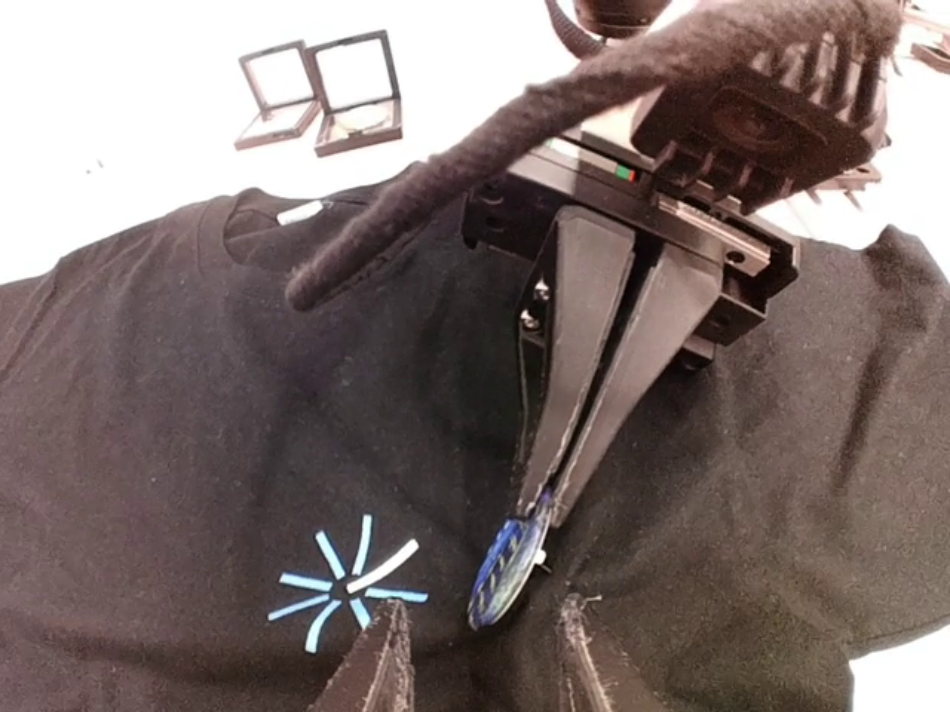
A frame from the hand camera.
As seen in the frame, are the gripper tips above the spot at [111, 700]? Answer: yes
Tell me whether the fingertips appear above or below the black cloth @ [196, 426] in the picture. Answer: below
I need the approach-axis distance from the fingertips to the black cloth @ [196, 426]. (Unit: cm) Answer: 11.3 cm
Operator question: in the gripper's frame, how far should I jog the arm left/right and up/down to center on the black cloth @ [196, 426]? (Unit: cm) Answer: left by 12.5 cm, down by 3.3 cm
